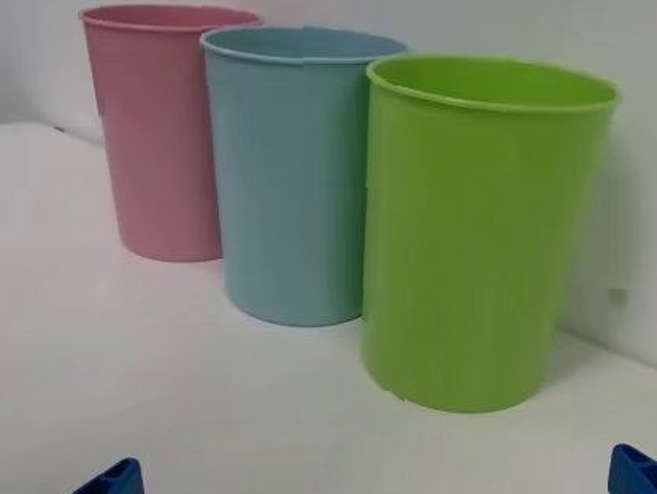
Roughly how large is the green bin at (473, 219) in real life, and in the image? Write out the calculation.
Actual size ≈ 26.3 cm
Edge pixels: (486, 411), (494, 58)
Apparent size = √((494 - 486)² + (411 - 58)²) = 353 px
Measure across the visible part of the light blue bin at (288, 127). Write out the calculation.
Actual size ≈ 26.4 cm
Edge pixels: (303, 29), (303, 324)
Apparent size = 324 - 29 = 295 px
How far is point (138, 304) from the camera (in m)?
0.56
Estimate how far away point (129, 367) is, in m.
0.48
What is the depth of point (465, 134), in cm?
35.0
